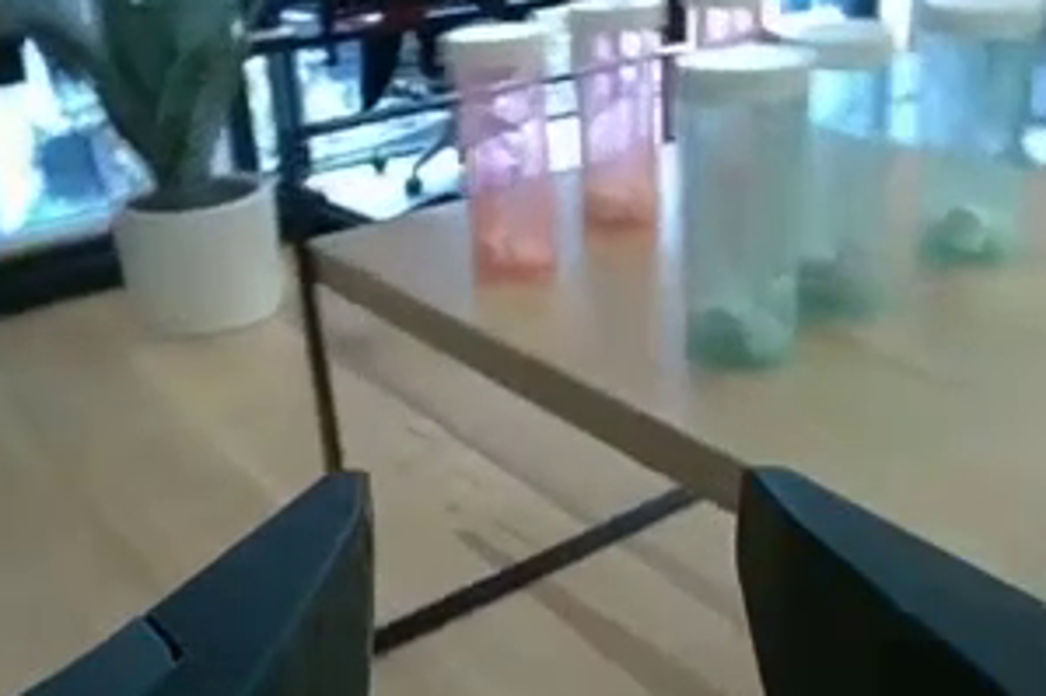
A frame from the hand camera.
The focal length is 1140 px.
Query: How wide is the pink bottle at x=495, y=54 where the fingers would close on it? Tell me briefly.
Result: Approximately 2.2 cm.
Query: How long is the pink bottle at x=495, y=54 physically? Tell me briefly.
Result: 6.3 cm end to end.
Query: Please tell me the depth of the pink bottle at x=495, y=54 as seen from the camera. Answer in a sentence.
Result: The camera is 26.9 cm from the pink bottle at x=495, y=54.
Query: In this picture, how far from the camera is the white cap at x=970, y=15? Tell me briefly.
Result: Looks like 25.1 cm.
